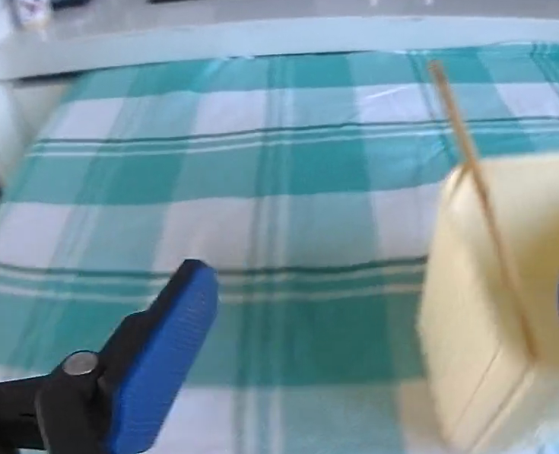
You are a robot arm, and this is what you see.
Who's farther from the camera here, the checked cloth at (236, 181) or the chopstick at (484, 204)? -> The checked cloth
Could you estimate how far the spot at (156, 78) is from the camera? -> 56.1 cm
Does the spot at (474, 257) or the spot at (70, 436) sit farther from the camera? -> The spot at (474, 257)
Determine whether the spot at (194, 34) is positioned farther from the camera than the spot at (147, 164). Answer yes or no. -> Yes
How far off is the spot at (473, 54) from whoever took this picture? -> 53.9 cm
How far from the camera would you say the spot at (92, 52) is? -> 57.6 cm
How far apart are the checked cloth at (236, 181) and the chopstick at (484, 204) in real space, point to point? -> 25.2 cm
